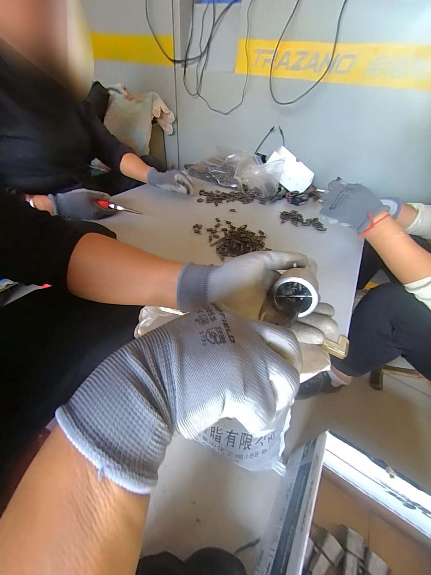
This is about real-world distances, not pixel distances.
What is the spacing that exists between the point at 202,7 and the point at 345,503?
5.158ft

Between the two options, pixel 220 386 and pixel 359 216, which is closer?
pixel 220 386

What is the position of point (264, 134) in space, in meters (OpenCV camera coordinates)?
(0.210, -0.648, 0.912)

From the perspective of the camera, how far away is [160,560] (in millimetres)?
382

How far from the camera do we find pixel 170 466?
0.600 meters

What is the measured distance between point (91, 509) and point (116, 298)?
0.773ft

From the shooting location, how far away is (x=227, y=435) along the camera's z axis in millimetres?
515

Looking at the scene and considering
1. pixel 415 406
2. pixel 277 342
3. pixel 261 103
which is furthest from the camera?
pixel 261 103

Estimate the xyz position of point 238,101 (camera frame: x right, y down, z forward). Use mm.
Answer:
(95, -760, 877)

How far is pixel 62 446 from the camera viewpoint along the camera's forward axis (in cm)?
9.7

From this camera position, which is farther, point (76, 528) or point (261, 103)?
point (261, 103)

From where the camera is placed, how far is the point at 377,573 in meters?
0.449

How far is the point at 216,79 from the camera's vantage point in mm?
847

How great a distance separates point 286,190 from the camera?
2.852 ft

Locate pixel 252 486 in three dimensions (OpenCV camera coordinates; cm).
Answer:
(9.7, 51.8, 57.3)

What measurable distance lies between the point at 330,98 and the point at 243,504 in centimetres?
121.8

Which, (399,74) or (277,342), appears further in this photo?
(399,74)

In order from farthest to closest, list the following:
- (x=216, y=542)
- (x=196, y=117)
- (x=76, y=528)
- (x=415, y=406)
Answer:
1. (x=196, y=117)
2. (x=415, y=406)
3. (x=216, y=542)
4. (x=76, y=528)

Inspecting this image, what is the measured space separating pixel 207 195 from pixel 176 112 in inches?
21.06

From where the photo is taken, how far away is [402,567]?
1.594ft

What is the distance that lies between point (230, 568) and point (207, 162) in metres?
1.189

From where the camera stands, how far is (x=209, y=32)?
75.5 cm

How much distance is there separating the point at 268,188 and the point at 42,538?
87.3cm
